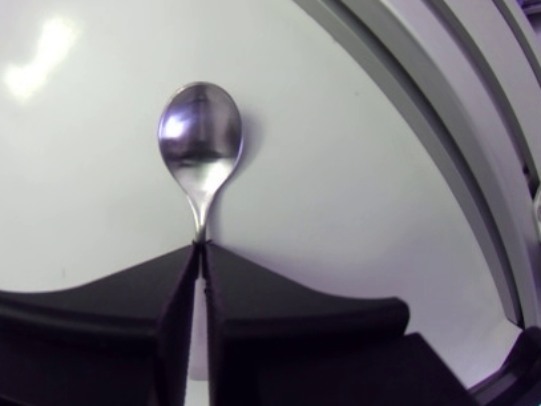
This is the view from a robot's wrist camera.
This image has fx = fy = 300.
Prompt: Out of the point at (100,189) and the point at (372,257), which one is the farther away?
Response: The point at (372,257).

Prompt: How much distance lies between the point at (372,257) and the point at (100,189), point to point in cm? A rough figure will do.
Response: 12 centimetres.

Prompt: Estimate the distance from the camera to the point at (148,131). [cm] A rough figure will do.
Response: 10 centimetres.

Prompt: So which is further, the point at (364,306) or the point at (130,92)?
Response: The point at (130,92).

